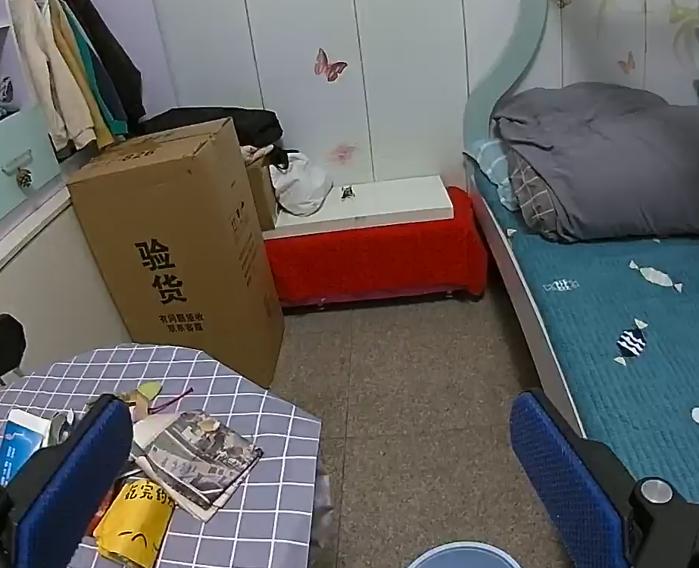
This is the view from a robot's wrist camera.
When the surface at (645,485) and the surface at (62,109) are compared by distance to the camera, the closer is the surface at (645,485).
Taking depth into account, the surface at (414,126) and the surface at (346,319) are 0.8 meters apart.
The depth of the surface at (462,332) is 1.6 meters.
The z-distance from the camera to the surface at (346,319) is 1.8 meters.
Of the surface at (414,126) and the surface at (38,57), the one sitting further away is the surface at (414,126).
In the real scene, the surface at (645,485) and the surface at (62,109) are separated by 1.5 meters, point to point.
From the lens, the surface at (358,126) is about 1.8 meters away.
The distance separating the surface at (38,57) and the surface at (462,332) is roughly 1.7 meters.
